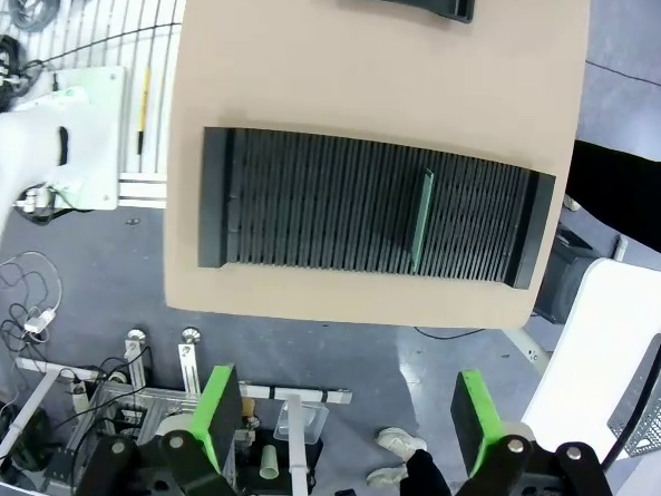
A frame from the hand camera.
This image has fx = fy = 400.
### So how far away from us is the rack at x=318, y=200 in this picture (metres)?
Depth: 0.513 m.

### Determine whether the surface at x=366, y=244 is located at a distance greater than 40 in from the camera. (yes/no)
No.

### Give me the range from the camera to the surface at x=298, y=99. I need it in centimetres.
It's about 49.2 cm away.

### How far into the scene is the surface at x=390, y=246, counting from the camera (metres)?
0.547 m.

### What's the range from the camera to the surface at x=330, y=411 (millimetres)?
That's 1780 mm.

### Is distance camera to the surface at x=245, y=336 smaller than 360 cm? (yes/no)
Yes.

